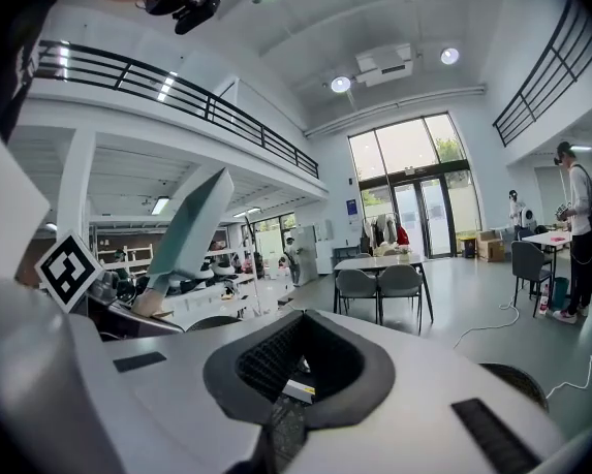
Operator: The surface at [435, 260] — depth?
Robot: I'd say 3.54 metres.
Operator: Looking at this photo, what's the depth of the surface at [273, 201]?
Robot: Somewhere near 5.64 metres.
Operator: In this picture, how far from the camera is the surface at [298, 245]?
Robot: 5.31 metres.
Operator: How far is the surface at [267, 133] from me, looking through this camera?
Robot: About 3.36 metres.
